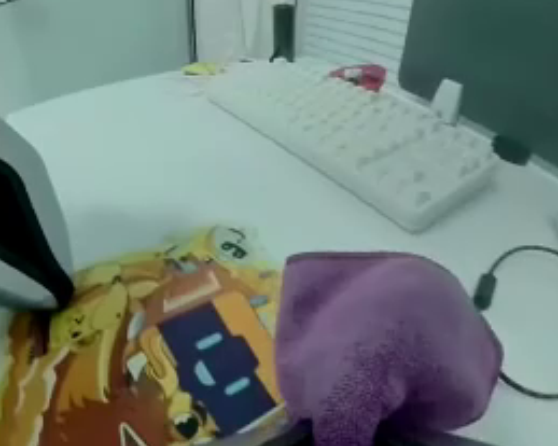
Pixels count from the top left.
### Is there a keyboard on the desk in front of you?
Yes, there is.

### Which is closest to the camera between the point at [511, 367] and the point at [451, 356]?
point at [451, 356]

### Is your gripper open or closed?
It looks open.

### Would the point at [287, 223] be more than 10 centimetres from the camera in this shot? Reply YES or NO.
YES

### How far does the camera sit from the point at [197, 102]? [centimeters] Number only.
45.2

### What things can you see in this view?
A purple cloth, a colorful cartoon-printed mat, a white keyboard, a dark screen, a black cable and a small red item on a white desk.

